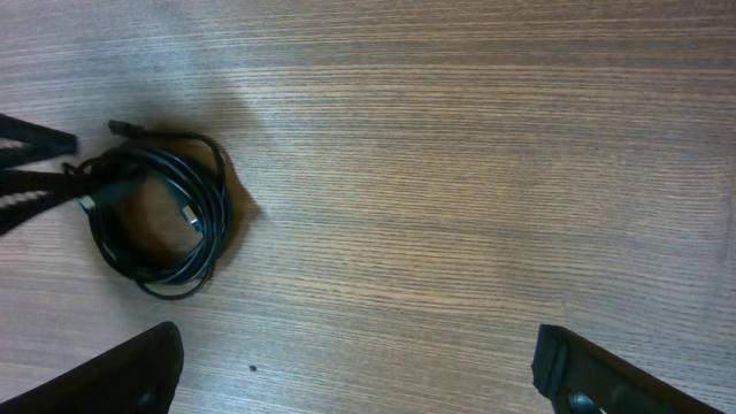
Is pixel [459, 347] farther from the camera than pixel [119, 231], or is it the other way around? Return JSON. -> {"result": "pixel [119, 231]"}
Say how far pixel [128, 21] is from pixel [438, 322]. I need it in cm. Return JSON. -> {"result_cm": 29.7}
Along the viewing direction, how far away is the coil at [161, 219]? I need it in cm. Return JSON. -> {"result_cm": 26.9}
